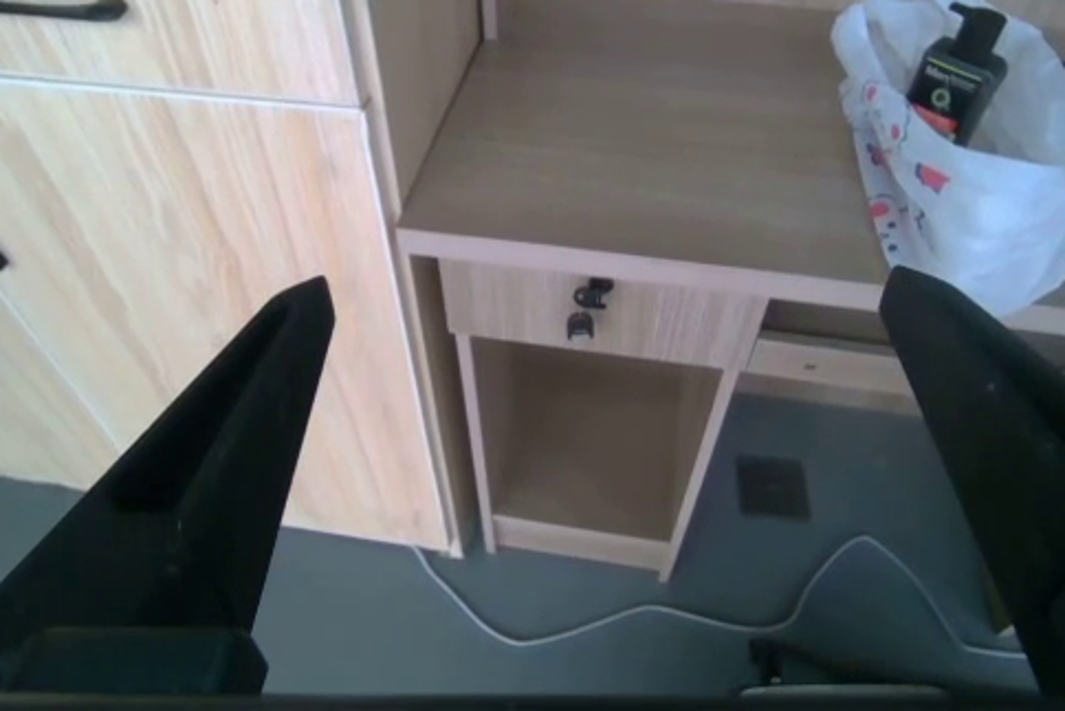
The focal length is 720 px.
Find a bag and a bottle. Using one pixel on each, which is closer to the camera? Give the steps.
Bag: at (973, 208), depth: about 43.7 cm
Bottle: at (960, 73), depth: about 55.0 cm
Comparison: 43.7 < 55.0
Answer: bag
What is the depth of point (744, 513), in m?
1.039
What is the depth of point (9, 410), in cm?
86.6
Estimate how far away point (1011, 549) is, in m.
0.094
